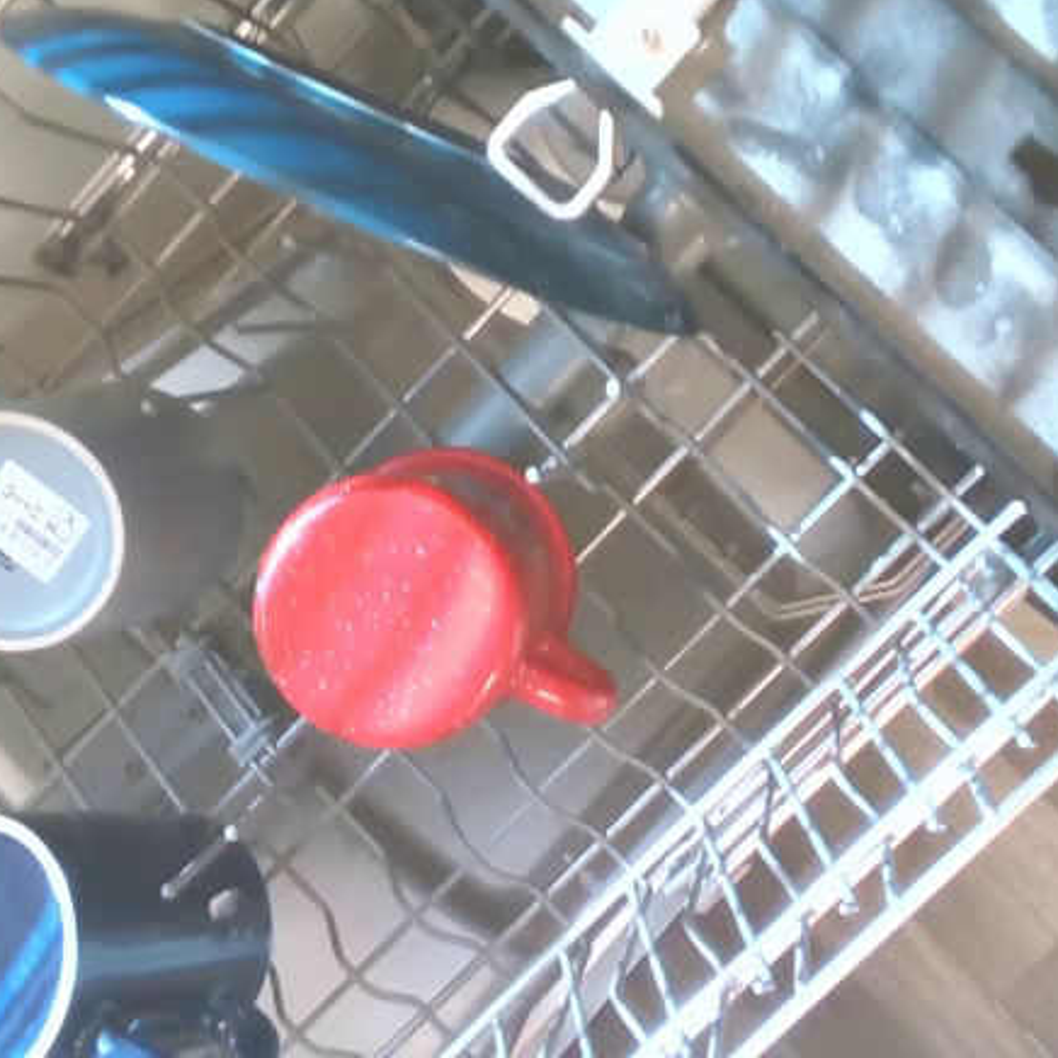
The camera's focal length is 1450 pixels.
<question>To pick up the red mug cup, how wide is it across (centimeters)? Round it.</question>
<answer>10</answer>
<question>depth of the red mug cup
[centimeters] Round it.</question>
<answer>41</answer>
